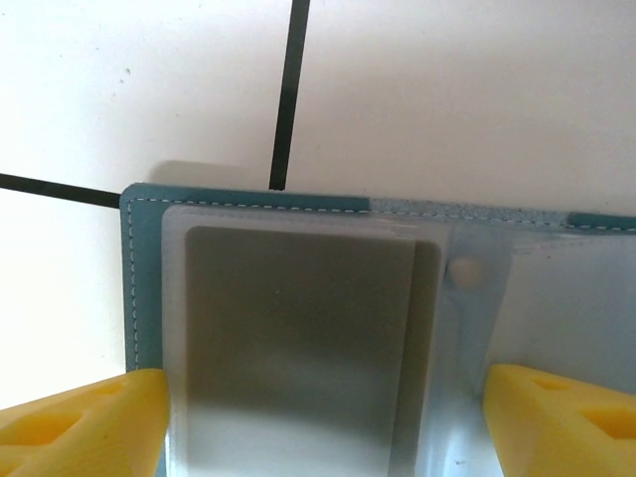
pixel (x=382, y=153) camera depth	4 inches
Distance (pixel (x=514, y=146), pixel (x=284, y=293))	2 inches
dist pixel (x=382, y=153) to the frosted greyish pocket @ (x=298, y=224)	1 inch
